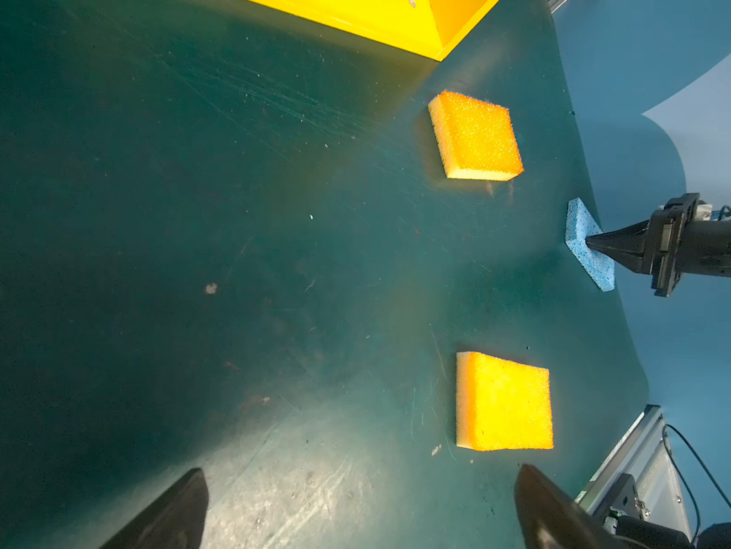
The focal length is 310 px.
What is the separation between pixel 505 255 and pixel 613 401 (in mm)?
287

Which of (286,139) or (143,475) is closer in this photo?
(143,475)

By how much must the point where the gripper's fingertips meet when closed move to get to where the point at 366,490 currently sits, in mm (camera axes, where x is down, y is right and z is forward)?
(69, 3, 95)

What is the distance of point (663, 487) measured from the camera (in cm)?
46.9

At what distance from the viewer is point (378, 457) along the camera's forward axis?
194 millimetres

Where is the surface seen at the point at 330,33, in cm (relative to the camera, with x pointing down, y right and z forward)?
(-17.1, -2.8, 25.1)

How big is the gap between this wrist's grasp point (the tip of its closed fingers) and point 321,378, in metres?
0.098

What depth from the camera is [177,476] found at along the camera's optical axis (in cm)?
13.3

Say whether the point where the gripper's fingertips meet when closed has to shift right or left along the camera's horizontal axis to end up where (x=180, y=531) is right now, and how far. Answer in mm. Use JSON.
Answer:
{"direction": "left", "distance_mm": 44}

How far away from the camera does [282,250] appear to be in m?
0.188

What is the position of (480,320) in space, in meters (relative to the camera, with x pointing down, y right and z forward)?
(0.042, 0.108, 0.288)

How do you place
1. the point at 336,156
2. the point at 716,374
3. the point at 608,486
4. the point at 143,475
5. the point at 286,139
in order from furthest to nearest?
the point at 716,374 → the point at 608,486 → the point at 336,156 → the point at 286,139 → the point at 143,475

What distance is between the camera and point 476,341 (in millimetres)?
278

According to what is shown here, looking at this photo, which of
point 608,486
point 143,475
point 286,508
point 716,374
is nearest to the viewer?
point 143,475

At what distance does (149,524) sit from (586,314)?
51.3cm

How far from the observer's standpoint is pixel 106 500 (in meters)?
0.118

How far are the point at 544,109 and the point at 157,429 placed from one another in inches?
22.85

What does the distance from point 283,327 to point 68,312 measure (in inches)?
3.68

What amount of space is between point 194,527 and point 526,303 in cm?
34.9

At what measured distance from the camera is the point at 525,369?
0.280 metres

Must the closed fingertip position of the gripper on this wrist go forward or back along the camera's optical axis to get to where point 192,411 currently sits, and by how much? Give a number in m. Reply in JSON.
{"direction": "forward", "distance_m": 0.053}

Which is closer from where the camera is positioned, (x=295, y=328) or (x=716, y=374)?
(x=295, y=328)

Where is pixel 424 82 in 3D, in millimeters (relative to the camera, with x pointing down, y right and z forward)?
(-171, 56, 313)

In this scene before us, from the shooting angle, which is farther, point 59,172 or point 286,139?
point 286,139

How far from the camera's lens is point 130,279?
14.1cm

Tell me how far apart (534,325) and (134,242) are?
364mm

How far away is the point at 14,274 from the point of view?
12.0cm
